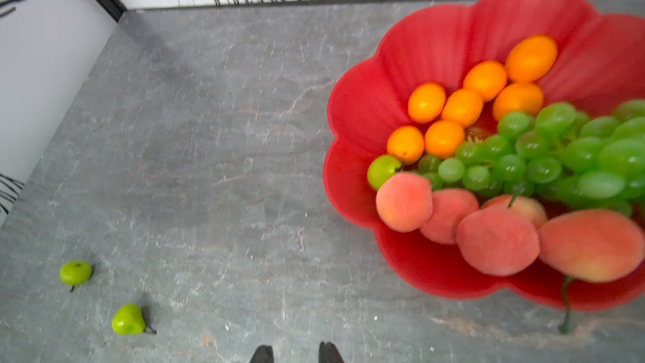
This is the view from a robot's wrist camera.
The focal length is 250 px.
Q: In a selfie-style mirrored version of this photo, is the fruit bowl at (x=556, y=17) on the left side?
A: yes
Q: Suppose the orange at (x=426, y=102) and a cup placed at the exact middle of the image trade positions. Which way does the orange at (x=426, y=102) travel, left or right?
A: left
